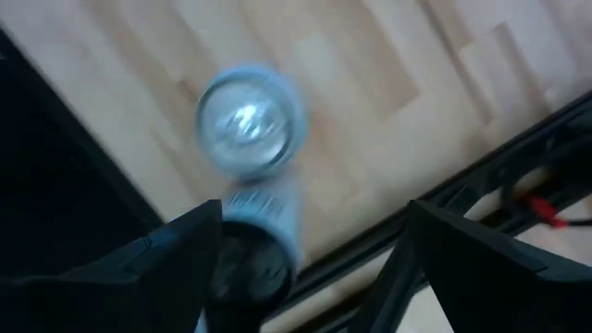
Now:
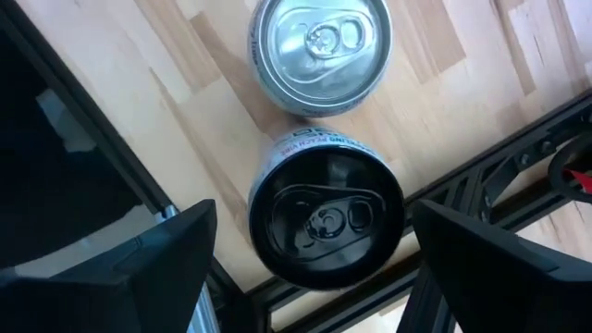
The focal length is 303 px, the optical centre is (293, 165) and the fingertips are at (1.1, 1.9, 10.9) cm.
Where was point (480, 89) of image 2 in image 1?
[439, 121]
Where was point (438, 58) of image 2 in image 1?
[395, 96]
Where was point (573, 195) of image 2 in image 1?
[535, 220]
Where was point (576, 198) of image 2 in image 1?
[540, 222]
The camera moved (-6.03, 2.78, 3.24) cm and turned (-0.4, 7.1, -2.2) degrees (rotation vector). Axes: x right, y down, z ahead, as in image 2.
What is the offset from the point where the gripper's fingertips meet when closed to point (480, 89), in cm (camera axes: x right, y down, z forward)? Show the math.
In image 1: (439, 121)
Lens distortion: small
Corrected for the turn = (439, 121) rotated by (0.4, -7.1, 2.2) degrees = (397, 126)
Disparity in x = 397 - 480 = -83 px
Pixels from centre = 397 - 293 = 104 px
Depth = (focal length · move right - pixels from centre · move ahead) / disparity = (303 · (-6.03) - 104 · 3.24) / (-83) = (-1827.09 - 336.96) / (-83) = -2164.05 / (-83) = 26.1 cm
Right of the camera ≈ 16.3 cm
Down from the camera ≈ -6.7 cm
From the fingertips = (right, down, depth) - fingertips = (16.3, -6.7, 26.1) - (1.1, 1.9, 10.9) = (15.2, -8.6, 15.2) cm
Between the fingers? no
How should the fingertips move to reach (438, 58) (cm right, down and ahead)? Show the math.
In image 1: (395, 96)
Lens distortion: small
Corrected for the turn = (395, 96) rotated by (0.4, -7.1, 2.2) degrees = (357, 99)
Disparity in x = 357 - 438 = -81 px
Pixels from centre = 357 - 293 = 64 px
Depth = (focal length · move right - pixels from centre · move ahead) / disparity = (303 · (-6.03) - 64 · 3.24) / (-81) = (-1827.09 - 207.36) / (-81) = -2034.45 / (-81) = 25.1 cm
Right of the camera ≈ 12.2 cm
Down from the camera ≈ -9.0 cm
From the fingertips = (right, down, depth) - fingertips = (12.2, -9.0, 25.1) - (1.1, 1.9, 10.9) = (11.1, -10.9, 14.2) cm
Between the fingers? no
